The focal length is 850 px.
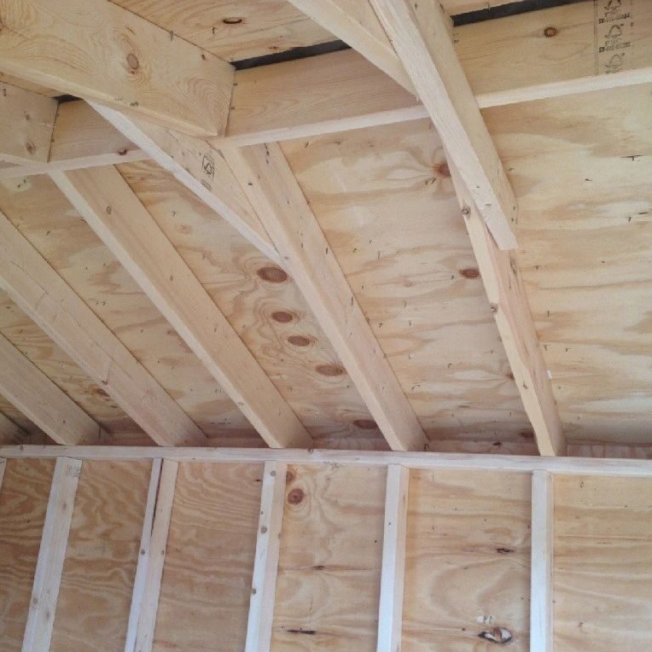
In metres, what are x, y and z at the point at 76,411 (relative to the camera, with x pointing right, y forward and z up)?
(-0.98, 3.33, -0.34)

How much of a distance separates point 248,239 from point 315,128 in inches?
17.9

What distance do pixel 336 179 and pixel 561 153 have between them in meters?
0.56

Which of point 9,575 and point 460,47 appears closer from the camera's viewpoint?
point 460,47

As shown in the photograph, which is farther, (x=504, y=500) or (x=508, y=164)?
(x=504, y=500)

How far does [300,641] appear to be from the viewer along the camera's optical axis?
275cm

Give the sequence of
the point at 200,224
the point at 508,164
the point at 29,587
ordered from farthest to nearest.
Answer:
the point at 29,587 > the point at 200,224 > the point at 508,164

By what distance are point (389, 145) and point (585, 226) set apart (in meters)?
0.50

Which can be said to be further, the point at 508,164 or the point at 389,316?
the point at 389,316

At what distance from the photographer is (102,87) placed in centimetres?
166

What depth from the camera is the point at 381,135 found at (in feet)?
6.59

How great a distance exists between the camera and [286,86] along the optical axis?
6.02 feet

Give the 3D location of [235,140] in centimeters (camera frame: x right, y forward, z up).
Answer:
(-20, 187, 41)

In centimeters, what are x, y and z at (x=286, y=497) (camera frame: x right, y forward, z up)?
(-14, 294, -60)

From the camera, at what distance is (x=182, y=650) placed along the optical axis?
9.61 ft

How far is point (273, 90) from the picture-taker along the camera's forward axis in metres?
1.86

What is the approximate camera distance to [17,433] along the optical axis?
361cm

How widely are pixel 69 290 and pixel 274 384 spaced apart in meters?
0.75

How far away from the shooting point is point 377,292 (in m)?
2.40

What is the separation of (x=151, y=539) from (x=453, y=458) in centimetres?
116

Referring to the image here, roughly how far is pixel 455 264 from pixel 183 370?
1181 mm

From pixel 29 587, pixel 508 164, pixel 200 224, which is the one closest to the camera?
pixel 508 164

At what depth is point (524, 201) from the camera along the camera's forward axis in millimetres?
2006
